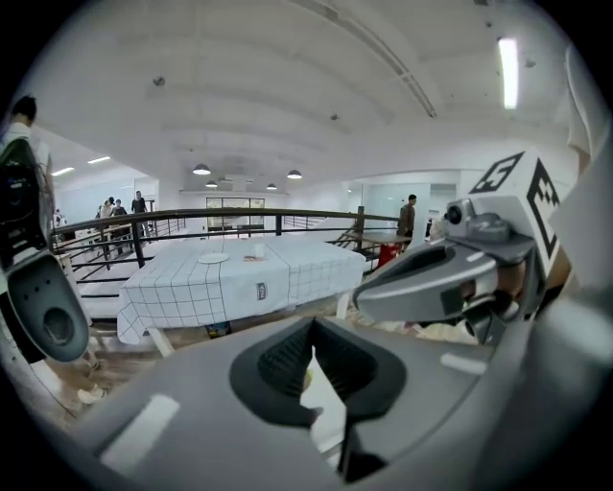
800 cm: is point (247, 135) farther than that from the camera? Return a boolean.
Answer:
false
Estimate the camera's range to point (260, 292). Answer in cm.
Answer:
It's about 58.8 cm away.
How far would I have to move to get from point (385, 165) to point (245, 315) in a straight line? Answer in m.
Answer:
They're about 4.069 m apart.
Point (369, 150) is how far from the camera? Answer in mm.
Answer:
3255 mm.
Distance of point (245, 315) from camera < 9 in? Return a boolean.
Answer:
false
